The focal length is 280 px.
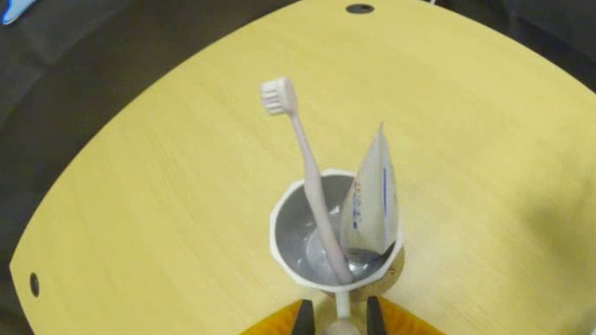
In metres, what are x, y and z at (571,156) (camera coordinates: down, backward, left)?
(-0.028, -0.230, -0.356)

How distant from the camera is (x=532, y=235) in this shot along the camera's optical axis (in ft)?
0.683

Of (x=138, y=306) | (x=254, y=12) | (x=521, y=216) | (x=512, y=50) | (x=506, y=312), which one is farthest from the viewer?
(x=254, y=12)

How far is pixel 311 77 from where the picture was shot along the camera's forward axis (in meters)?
0.401

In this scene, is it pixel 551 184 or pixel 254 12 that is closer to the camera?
pixel 551 184

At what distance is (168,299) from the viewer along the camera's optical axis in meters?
0.281

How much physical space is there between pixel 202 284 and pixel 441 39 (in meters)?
0.561

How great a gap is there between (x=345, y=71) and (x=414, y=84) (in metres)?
0.106

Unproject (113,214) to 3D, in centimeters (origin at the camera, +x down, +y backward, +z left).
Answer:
(7.9, -37.8, 31.1)

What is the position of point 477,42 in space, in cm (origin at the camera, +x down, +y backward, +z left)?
(-27.2, -37.7, -31.2)

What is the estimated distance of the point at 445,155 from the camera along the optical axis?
0.916 feet

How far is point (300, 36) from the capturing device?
476 millimetres

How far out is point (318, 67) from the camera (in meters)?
0.410

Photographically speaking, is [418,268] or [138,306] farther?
[138,306]

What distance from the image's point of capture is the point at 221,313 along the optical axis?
10.12 inches

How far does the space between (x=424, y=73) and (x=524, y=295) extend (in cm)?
35.8

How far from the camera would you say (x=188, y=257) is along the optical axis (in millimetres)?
303

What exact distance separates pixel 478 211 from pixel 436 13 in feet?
1.612

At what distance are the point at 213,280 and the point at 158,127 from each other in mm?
317

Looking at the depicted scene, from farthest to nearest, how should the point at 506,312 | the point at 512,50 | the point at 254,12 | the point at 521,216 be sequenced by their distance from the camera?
the point at 254,12
the point at 512,50
the point at 521,216
the point at 506,312

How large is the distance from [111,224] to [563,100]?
0.770 meters

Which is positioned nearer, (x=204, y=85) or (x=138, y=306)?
(x=138, y=306)

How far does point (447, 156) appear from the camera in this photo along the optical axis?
27.8cm
